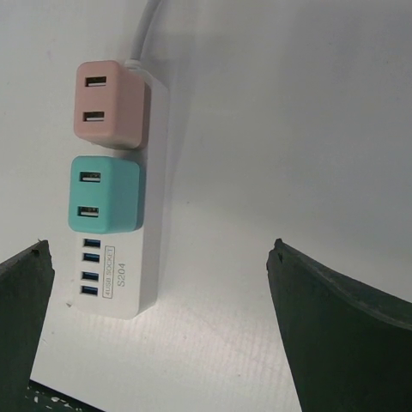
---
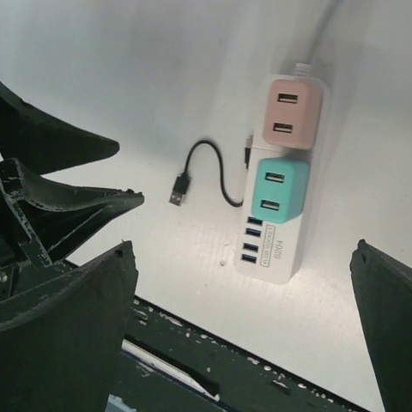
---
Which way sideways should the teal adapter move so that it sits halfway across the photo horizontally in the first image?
right
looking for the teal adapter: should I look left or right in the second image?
right
